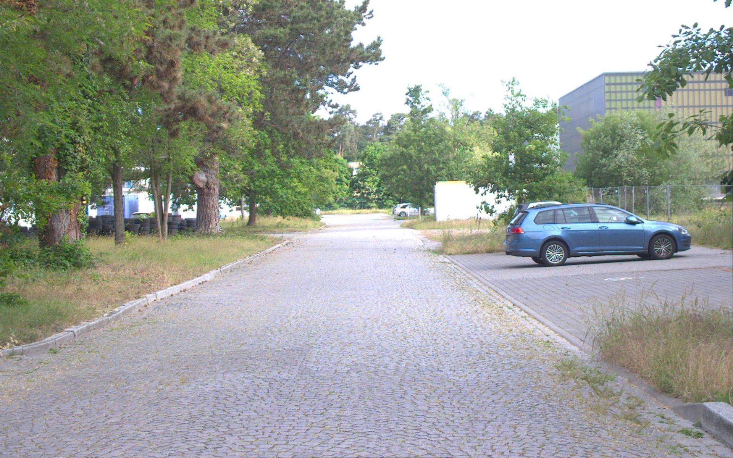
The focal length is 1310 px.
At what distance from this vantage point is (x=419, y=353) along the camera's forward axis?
43.2 feet

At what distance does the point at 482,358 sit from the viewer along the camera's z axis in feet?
42.1

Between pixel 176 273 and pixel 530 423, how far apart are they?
61.3 feet

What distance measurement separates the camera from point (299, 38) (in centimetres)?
4608

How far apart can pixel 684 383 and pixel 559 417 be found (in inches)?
55.1

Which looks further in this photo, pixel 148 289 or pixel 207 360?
pixel 148 289

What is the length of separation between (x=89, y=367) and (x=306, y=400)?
3.71 m

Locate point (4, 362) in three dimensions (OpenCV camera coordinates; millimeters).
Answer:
(-3842, 1457, 13952)

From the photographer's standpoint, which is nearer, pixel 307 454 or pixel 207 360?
pixel 307 454

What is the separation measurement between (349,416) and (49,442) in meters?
2.07

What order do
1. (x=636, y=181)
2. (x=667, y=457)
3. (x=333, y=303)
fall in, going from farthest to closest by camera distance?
(x=636, y=181), (x=333, y=303), (x=667, y=457)

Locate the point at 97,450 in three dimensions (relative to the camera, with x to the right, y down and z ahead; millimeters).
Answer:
(-1669, 1402, 8173)

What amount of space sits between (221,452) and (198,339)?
745 centimetres

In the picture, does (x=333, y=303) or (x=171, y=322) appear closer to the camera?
(x=171, y=322)

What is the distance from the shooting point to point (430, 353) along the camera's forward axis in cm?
1331

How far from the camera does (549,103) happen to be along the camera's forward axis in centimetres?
4314

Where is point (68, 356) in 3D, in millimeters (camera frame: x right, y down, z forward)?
(-3215, 1430, 14243)

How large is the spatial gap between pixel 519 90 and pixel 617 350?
3087cm

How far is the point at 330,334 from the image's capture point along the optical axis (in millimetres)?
15142

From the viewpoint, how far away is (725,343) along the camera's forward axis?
1112cm

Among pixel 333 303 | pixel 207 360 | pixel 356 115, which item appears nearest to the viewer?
pixel 207 360

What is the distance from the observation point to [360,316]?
17.7 m

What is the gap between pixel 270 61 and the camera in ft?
148
